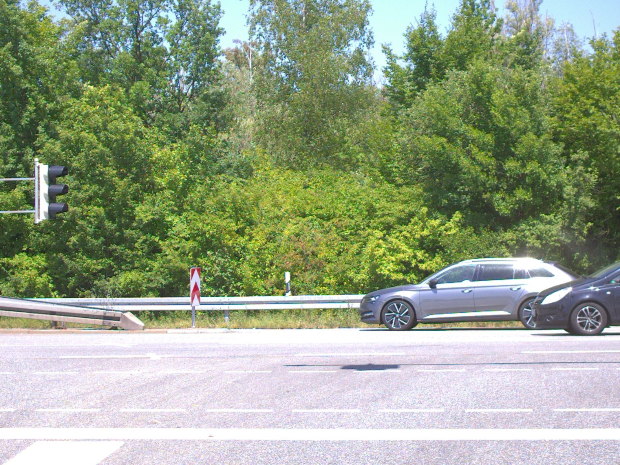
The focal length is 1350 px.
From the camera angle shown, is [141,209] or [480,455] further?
[141,209]

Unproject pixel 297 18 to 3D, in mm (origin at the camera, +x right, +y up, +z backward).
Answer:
(-428, 7095, -44898)

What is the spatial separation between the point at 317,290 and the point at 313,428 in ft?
78.6

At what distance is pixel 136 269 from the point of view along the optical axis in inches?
1405

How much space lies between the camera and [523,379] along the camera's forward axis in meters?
13.3

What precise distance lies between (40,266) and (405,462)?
28.8m

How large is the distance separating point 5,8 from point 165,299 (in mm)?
10358

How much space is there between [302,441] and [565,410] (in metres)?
2.49

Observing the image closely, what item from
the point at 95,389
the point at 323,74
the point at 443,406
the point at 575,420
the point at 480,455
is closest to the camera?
the point at 480,455

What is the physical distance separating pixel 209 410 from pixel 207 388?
1842mm

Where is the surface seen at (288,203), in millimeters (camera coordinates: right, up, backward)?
(-582, 805, -37199)

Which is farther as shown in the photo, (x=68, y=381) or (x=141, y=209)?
(x=141, y=209)

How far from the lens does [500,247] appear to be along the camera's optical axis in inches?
1289

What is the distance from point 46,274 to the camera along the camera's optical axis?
35441 mm

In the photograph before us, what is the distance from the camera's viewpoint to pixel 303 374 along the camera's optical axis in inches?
563

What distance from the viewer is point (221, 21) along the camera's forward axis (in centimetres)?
3997

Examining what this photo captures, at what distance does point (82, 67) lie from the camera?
137ft

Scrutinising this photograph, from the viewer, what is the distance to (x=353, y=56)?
45.5 m

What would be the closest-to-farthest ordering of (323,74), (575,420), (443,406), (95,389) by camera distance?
(575,420), (443,406), (95,389), (323,74)

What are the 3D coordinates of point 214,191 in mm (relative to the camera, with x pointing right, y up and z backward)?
(-2527, 1071, -35598)

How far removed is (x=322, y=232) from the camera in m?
36.0

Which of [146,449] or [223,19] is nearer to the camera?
[146,449]

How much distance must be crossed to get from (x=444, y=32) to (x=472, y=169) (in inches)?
245
